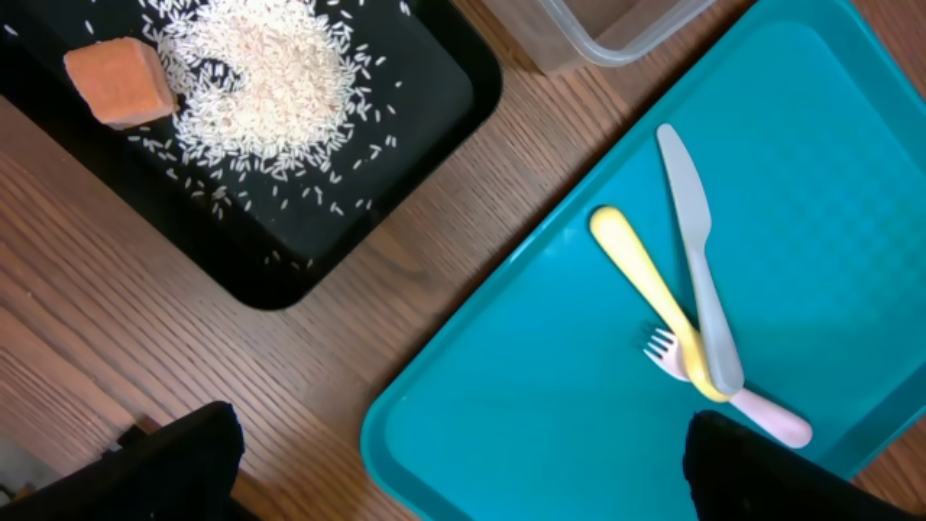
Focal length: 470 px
Q1. A person stands in front of the camera, facing it. Which of their hands, right or left, is nearer to the orange cube seen at x=113, y=67?
A) left
B) right
A1. B) right

Q2. Nudging the orange cube seen at x=113, y=67 so it sits further from the image's vertical centre line means moving it which way, right or left?
A) left
B) right
A2. A) left

